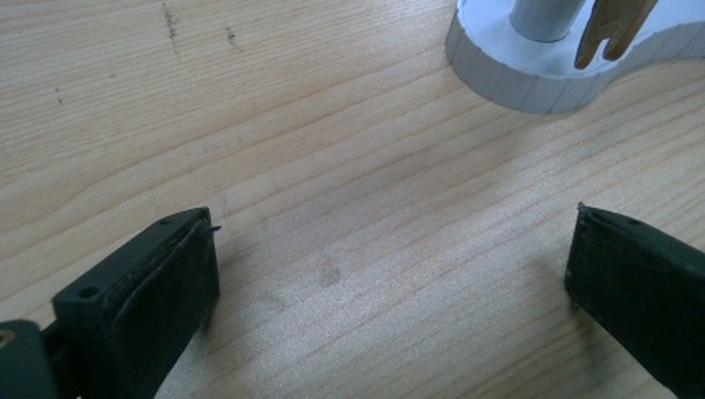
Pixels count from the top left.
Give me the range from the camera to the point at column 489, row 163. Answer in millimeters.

It's 111 mm away.

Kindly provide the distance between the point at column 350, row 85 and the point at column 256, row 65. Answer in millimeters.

Roughly 35 mm in a straight line.

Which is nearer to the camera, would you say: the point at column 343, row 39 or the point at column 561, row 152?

The point at column 561, row 152 is nearer.

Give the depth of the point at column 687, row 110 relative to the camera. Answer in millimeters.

Around 120 mm.

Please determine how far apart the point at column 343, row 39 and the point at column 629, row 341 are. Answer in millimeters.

Somewhere around 125 mm.

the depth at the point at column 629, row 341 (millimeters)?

The camera is 68 mm from the point at column 629, row 341.

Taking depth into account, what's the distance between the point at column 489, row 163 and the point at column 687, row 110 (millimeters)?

roughly 73 mm

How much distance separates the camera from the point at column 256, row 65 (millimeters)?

It's about 131 mm away.

